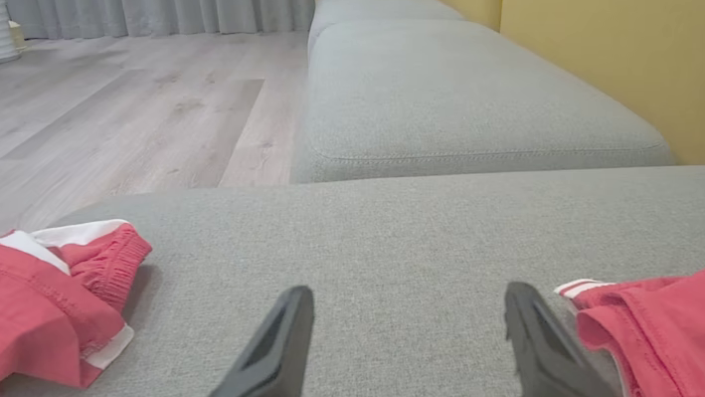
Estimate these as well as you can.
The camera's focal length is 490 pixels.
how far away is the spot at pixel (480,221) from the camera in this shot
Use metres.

From the viewpoint of this photo, the spot at pixel (480,221) is 0.394 m away.

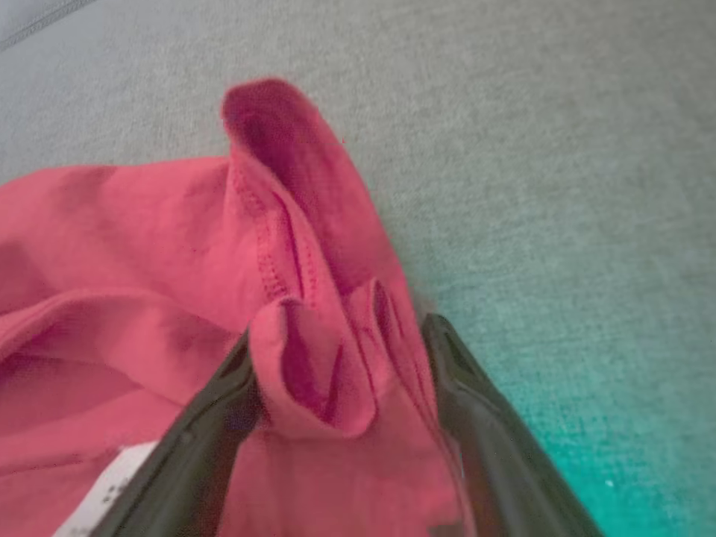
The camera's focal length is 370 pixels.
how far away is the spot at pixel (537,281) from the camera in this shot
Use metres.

From the viewpoint of this photo, the spot at pixel (537,281) is 0.096 m away.

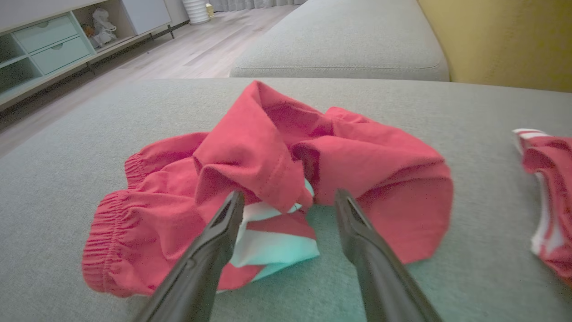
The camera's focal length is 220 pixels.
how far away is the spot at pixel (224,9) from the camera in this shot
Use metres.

From the viewpoint of this photo, the spot at pixel (224,9) is 3.739 m away.

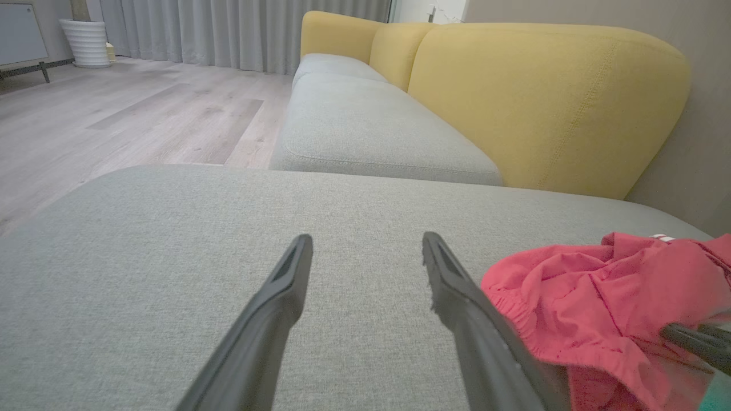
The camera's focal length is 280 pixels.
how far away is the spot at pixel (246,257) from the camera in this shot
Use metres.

From the viewpoint of this photo, the spot at pixel (246,257) is 0.251 m away.

